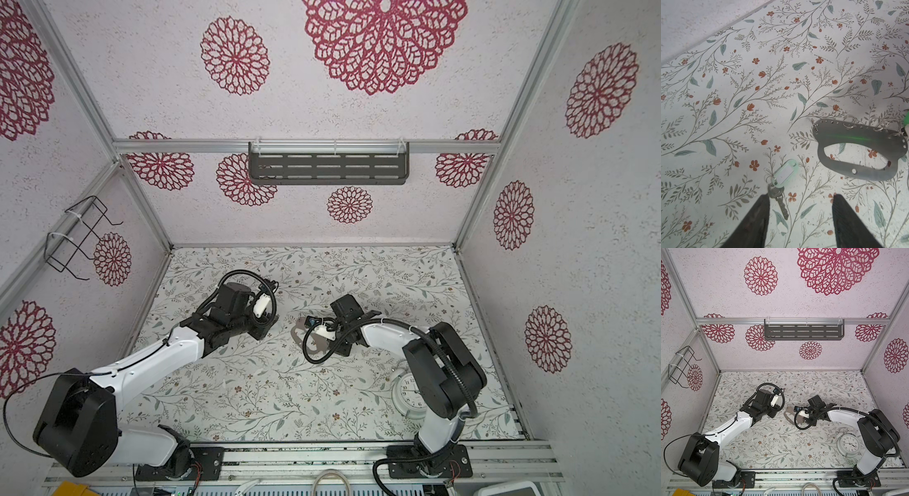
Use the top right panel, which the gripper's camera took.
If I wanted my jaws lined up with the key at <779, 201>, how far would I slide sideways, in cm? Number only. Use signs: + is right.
-3.0
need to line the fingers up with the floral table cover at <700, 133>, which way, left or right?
left
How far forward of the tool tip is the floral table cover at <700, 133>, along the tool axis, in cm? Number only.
16.9
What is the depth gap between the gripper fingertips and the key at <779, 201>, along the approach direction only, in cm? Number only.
7.9
